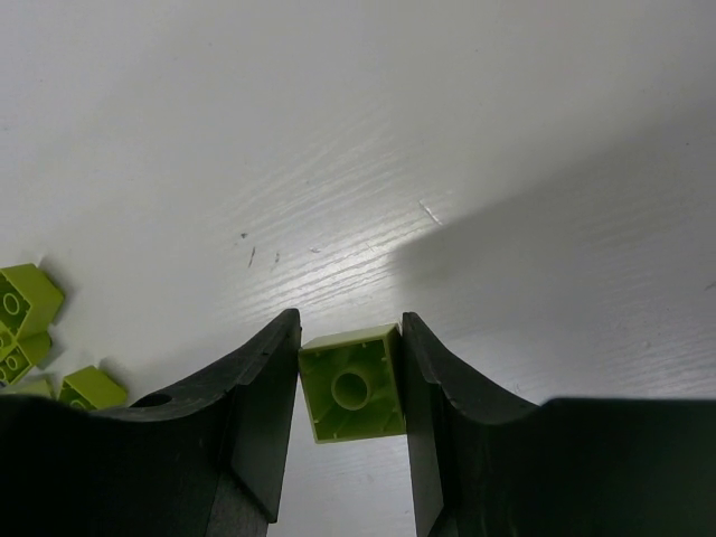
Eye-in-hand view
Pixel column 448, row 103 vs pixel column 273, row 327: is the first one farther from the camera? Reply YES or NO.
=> YES
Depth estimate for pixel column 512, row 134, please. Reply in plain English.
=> Measured from the camera, pixel column 512, row 134 is 172 millimeters away.
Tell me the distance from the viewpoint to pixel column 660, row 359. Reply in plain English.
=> The range from the camera to pixel column 660, row 359 is 170 millimeters.
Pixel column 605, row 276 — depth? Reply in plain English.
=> From the lens, pixel column 605, row 276 is about 171 millimeters away.
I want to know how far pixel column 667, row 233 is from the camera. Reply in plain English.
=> The range from the camera to pixel column 667, row 233 is 161 millimeters.
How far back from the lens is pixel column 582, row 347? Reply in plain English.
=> The camera sees pixel column 582, row 347 at a depth of 178 millimeters.
